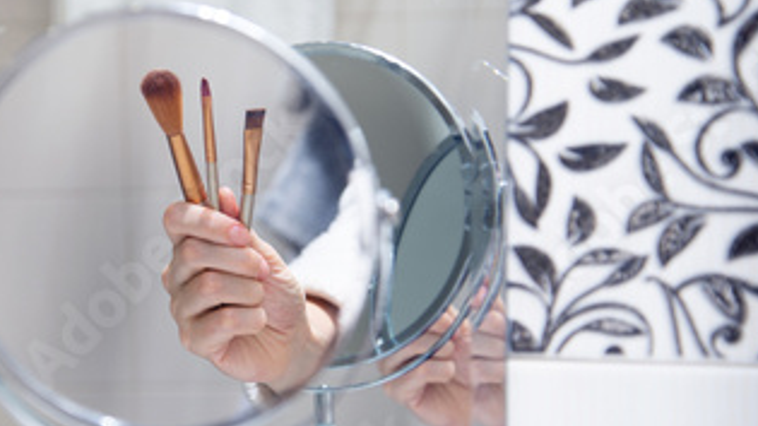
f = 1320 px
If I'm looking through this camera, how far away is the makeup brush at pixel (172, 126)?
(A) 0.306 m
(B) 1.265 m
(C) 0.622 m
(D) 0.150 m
C
